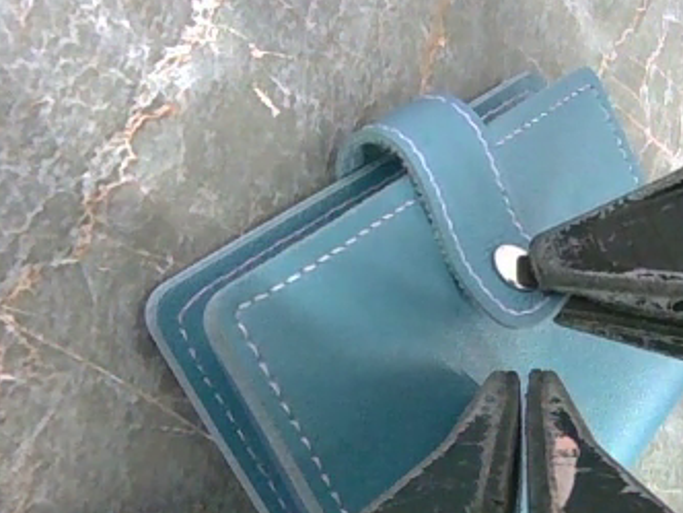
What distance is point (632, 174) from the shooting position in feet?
0.58

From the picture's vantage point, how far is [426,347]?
13.8 centimetres

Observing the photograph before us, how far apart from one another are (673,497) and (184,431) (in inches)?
4.99

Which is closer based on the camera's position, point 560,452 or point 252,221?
point 560,452

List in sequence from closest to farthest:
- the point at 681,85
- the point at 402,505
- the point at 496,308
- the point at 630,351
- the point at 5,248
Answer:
the point at 402,505 < the point at 5,248 < the point at 496,308 < the point at 630,351 < the point at 681,85

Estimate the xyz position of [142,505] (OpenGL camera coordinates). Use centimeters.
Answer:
(-2.5, -3.3, -12.5)

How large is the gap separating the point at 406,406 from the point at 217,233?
38mm

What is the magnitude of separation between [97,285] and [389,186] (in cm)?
4.3

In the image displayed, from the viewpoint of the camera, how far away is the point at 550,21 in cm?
20.4

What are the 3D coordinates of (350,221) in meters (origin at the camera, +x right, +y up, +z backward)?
(0.002, 0.005, -0.133)

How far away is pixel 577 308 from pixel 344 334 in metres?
0.04

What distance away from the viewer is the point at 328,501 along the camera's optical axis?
0.405ft

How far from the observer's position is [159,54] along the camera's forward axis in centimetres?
13.9

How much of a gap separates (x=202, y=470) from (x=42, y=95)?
55mm

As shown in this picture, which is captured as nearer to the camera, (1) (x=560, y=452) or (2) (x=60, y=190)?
(1) (x=560, y=452)

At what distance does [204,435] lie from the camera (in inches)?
5.20

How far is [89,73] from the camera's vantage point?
13.2 cm

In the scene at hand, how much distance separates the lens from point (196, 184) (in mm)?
139

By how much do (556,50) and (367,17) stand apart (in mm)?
58

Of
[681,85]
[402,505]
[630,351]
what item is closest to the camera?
[402,505]

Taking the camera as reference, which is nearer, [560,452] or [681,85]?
[560,452]

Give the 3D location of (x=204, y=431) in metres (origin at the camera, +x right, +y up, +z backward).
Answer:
(-0.019, -0.025, -0.132)

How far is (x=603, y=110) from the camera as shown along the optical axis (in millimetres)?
174
